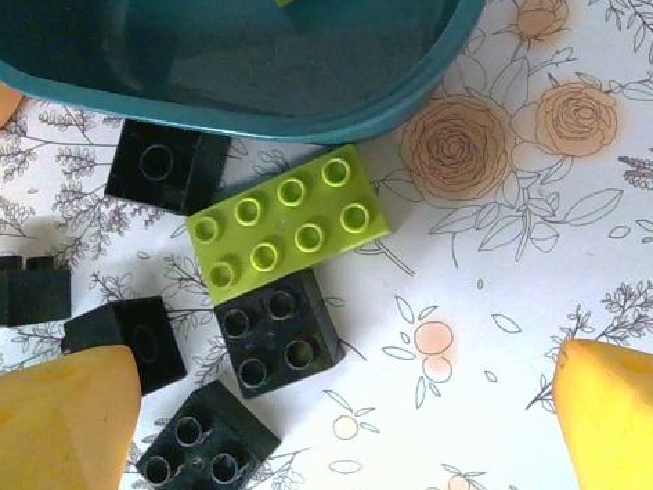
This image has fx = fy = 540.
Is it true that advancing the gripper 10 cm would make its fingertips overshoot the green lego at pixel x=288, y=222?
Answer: yes
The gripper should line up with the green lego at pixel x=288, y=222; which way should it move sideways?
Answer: left
